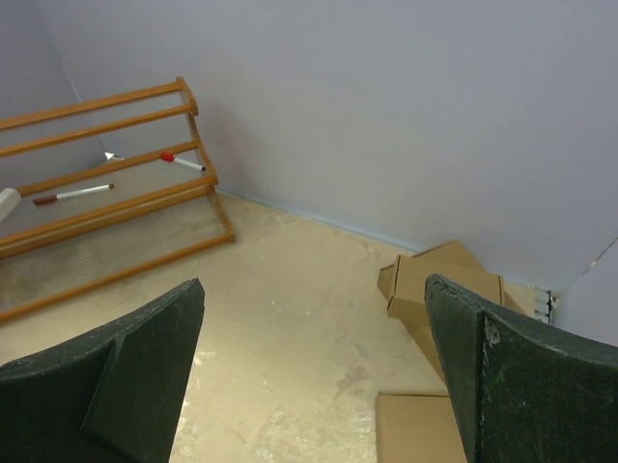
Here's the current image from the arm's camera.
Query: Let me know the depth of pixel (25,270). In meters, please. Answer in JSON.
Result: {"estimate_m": 0.784}
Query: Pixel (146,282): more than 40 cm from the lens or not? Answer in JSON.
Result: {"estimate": true}
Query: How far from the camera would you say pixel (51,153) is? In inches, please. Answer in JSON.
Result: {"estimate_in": 32.5}
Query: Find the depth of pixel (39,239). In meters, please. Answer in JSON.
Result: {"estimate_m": 0.811}
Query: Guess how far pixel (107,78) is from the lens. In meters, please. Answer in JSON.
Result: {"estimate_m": 0.857}
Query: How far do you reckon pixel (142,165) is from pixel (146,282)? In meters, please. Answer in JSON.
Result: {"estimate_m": 0.245}
